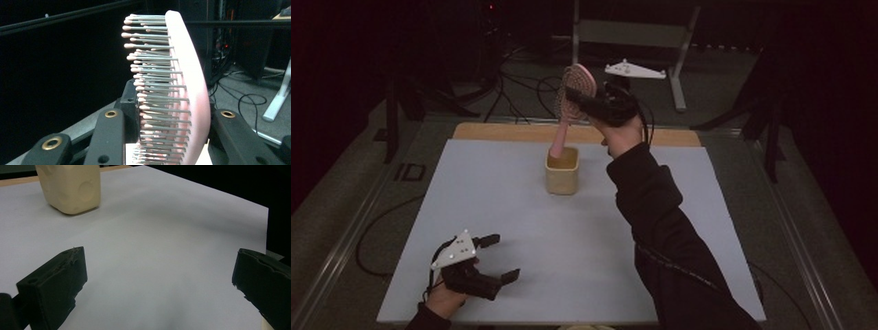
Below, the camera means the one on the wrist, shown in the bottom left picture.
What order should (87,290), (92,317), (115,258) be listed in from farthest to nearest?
(115,258) > (87,290) > (92,317)

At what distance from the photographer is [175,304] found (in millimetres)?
168

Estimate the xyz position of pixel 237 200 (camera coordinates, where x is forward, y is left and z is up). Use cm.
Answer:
(48.2, -29.8, 15.4)

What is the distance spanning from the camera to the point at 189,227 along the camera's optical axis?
0.301 m

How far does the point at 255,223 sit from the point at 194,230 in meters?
0.193

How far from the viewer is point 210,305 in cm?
17.3

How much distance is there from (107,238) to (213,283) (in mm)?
168

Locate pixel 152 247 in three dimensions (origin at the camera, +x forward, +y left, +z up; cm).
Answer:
(23.8, -1.1, 0.1)

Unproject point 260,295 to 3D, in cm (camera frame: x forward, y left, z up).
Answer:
(7.1, -5.5, -2.3)

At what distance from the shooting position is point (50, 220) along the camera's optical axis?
0.249m

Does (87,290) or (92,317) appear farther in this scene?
(87,290)

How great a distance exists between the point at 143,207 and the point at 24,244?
0.226m

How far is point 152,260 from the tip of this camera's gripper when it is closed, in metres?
0.101

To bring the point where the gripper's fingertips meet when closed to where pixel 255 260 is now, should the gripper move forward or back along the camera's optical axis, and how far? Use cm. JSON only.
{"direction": "back", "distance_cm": 4.2}

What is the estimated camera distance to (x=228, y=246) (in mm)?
273

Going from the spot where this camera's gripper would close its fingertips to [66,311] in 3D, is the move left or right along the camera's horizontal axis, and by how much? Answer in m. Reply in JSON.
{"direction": "left", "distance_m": 0.046}

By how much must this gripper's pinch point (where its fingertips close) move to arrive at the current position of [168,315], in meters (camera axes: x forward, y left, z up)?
(0.043, -0.015, -0.064)

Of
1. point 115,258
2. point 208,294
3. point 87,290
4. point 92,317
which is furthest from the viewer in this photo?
point 115,258

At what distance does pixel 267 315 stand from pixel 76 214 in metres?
0.292

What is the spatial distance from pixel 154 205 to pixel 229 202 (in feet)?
0.849

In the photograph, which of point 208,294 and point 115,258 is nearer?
point 208,294

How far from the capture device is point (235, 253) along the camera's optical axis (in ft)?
0.847

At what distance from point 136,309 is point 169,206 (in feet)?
0.899

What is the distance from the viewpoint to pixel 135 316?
15.0cm

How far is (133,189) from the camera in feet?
1.344

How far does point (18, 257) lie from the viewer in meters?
0.182

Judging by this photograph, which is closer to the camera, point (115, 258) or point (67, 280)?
point (67, 280)
